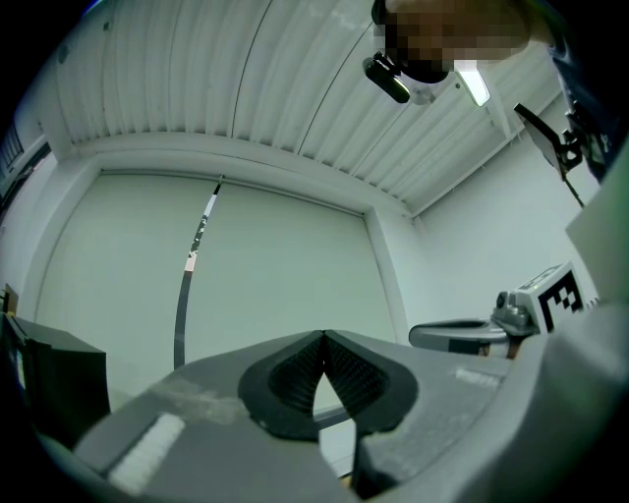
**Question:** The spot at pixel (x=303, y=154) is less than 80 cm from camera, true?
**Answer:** Nope.

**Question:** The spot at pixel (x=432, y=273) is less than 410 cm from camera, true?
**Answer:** Yep.

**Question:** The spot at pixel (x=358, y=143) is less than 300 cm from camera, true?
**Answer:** Yep.

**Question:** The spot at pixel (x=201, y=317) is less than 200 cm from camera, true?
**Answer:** Yep.

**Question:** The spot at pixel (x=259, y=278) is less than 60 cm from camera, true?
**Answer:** Nope.

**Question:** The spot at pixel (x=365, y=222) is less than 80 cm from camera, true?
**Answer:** Nope.

